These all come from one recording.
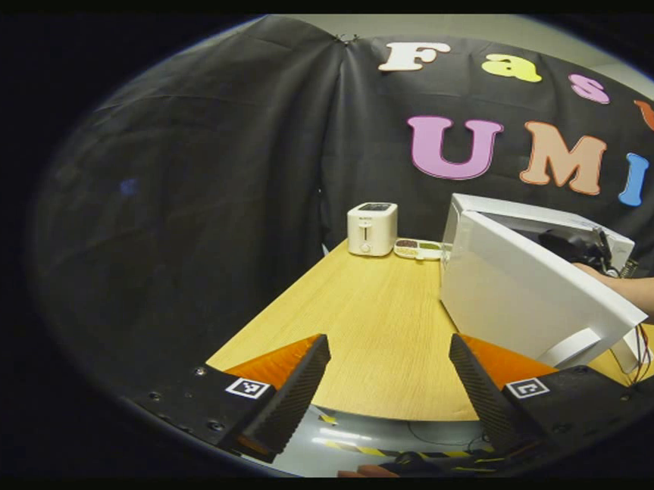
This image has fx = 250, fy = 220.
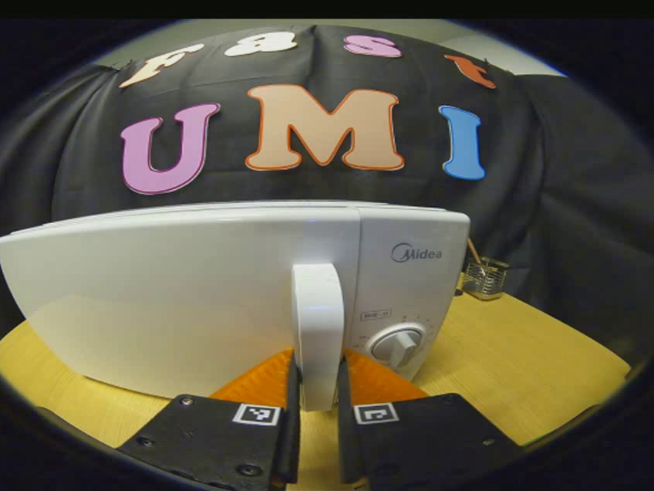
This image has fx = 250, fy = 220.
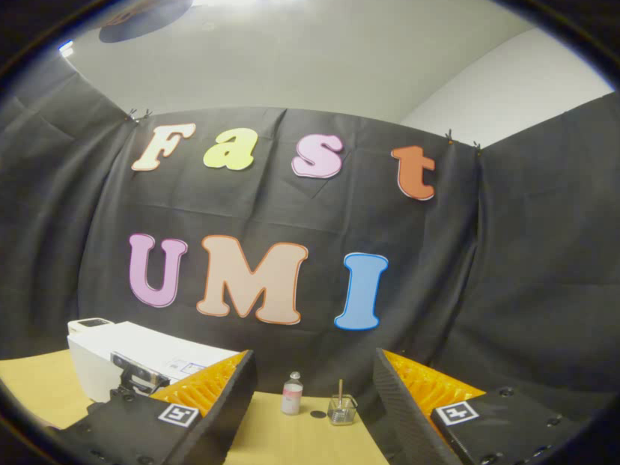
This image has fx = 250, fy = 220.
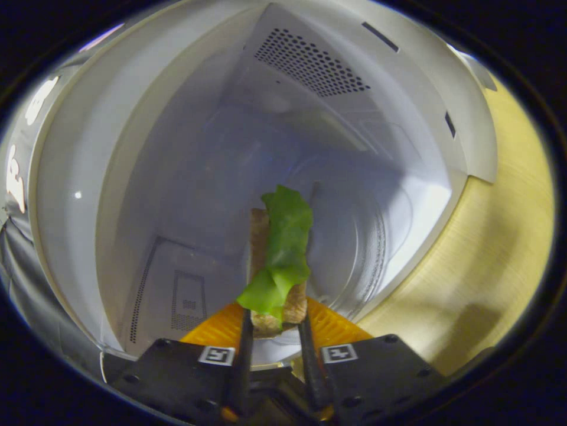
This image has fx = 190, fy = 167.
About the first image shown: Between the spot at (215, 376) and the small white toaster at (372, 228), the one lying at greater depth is the small white toaster at (372, 228).
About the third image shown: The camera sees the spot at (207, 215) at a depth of 84.2 cm.
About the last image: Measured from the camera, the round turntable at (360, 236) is 15.9 cm away.
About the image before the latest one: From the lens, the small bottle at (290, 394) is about 57.9 cm away.
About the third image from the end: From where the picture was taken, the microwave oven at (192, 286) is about 10.9 cm away.
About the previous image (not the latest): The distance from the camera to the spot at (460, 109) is 121.6 cm.
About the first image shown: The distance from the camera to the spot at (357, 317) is 43.4 cm.
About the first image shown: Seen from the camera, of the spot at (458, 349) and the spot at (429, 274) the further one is the spot at (429, 274).
